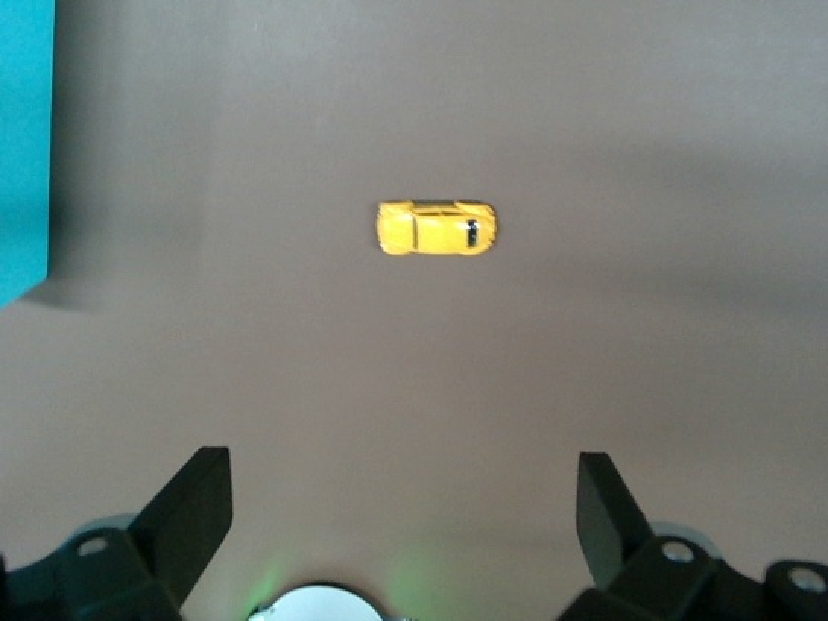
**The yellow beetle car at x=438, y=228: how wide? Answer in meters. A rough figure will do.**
Approx. 0.05m.

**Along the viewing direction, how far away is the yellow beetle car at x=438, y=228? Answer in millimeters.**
Approx. 525mm.

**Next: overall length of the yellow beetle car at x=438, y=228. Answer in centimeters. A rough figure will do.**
Approx. 11cm.

